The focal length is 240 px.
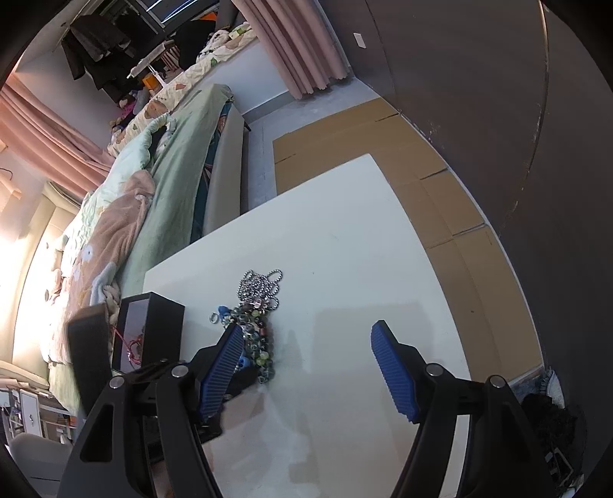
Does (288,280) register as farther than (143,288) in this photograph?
No

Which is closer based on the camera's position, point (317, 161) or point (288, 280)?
point (288, 280)

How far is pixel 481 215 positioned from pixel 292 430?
764 millimetres

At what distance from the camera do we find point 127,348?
26.9 centimetres

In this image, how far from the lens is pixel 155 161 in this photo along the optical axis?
2.373 ft

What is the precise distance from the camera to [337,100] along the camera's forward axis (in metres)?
1.190

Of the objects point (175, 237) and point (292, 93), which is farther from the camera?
point (292, 93)

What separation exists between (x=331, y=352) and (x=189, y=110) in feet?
4.330

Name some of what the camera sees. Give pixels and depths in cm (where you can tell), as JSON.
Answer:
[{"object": "chain", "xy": [261, 285]}, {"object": "bed", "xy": [161, 184], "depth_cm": 57.0}]

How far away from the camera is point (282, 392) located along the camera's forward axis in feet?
0.635

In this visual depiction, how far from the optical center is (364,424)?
150 millimetres

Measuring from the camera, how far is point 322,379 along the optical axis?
184 mm

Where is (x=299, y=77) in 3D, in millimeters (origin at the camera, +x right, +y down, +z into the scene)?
(-46, -1171, 1149)

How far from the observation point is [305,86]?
3.961ft

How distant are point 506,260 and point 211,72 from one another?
6.099 ft

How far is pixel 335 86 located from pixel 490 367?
1.763 m

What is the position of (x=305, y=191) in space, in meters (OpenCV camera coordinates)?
(-0.001, -0.088, 0.285)

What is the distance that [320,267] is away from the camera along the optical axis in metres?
0.232
